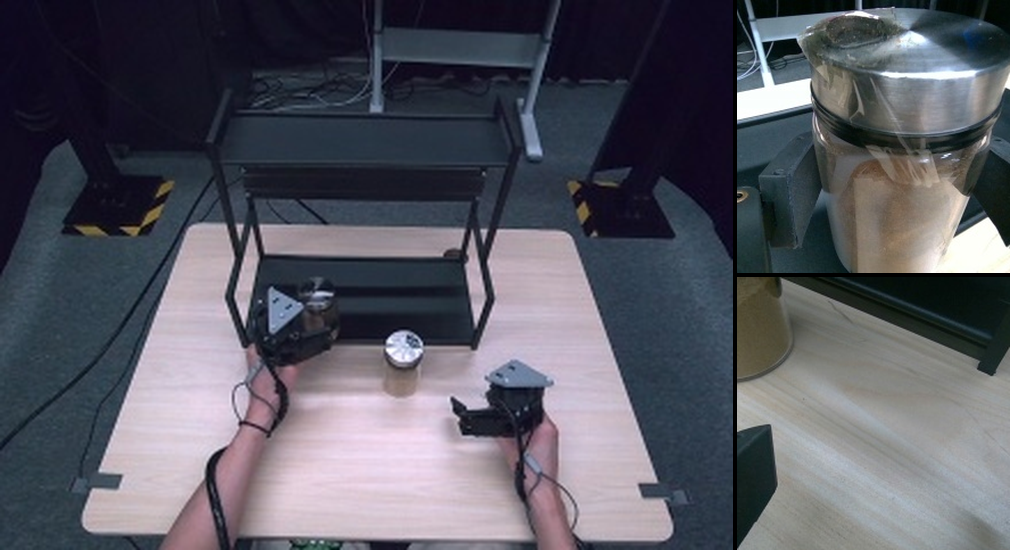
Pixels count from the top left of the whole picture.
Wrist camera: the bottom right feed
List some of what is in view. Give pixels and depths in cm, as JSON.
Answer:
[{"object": "table", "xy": [887, 455], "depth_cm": 16.7}]

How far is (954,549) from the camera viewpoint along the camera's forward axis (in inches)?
5.41

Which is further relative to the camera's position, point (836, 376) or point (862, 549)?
point (836, 376)

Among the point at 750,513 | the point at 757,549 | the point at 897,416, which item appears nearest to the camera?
the point at 750,513

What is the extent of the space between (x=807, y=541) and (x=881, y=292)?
0.190m

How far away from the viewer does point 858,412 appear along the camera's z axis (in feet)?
0.607

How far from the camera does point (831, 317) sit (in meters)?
0.244

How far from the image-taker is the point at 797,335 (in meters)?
0.227

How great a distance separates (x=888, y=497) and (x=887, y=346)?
0.125m

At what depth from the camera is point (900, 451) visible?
0.169 meters

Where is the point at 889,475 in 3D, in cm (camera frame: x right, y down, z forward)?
(1.0, 3.6, 15.9)

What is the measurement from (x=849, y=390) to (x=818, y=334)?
6.5 cm

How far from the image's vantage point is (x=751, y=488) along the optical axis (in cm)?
7.3

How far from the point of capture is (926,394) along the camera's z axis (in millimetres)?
197

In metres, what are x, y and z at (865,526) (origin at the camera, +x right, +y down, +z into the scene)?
(-0.004, 0.059, 0.142)

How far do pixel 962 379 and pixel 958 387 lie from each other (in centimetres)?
1.0

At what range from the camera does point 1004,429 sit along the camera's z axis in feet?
0.596

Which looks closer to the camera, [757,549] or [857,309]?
[757,549]
